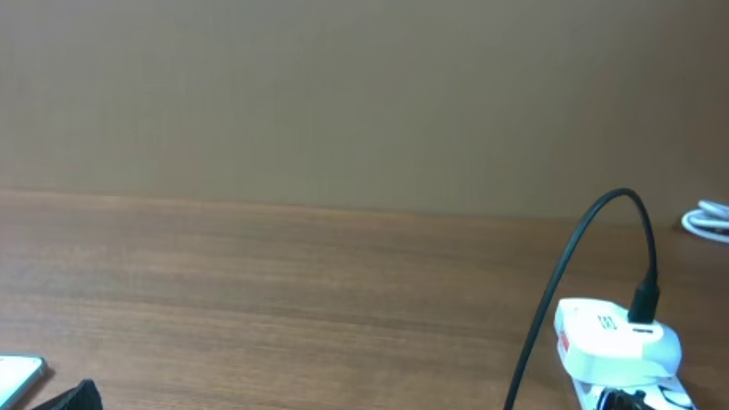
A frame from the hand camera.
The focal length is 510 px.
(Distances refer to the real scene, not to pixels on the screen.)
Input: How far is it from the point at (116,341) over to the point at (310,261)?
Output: 19.7 cm
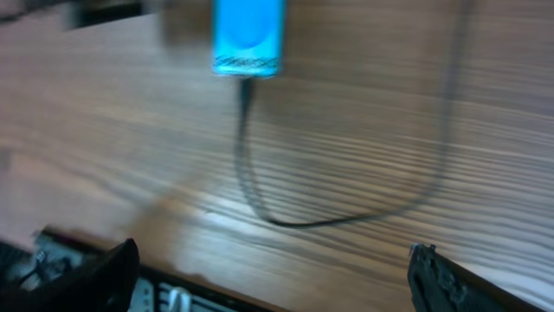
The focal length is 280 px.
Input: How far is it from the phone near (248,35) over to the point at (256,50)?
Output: 1.7 cm
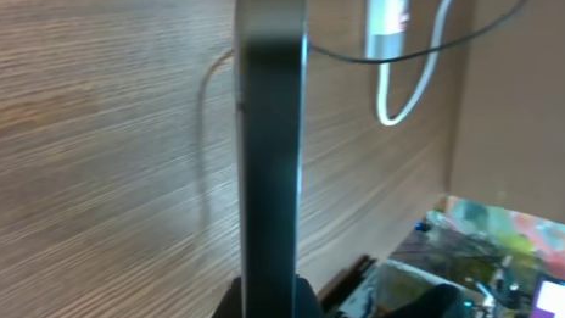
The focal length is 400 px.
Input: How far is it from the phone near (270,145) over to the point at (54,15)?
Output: 21.6 cm
